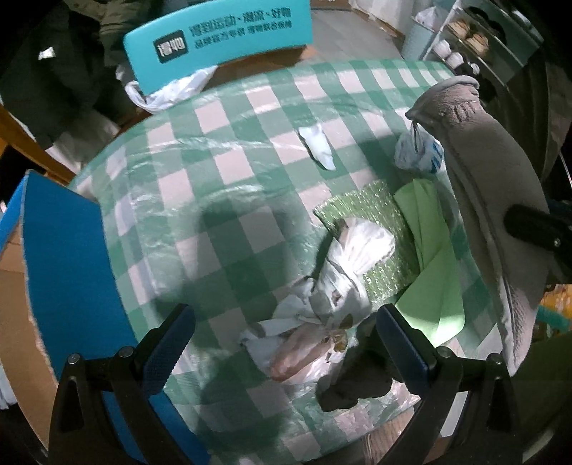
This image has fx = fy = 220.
1. What distance is the small white sock seen at column 318, row 147 from the camera at, in centimeters?
~20.2 centimetres
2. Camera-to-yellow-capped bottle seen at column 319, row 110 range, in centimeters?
not found
3. Do you see a plain light-green cloth anywhere?
yes
4. What is the depth value of the pale patterned garment seen at column 333, row 297, in centimeters?
~14.7 centimetres
5. What's the camera depth reading for the spot at pixel column 341, row 150, in centimeters?
~21.7 centimetres
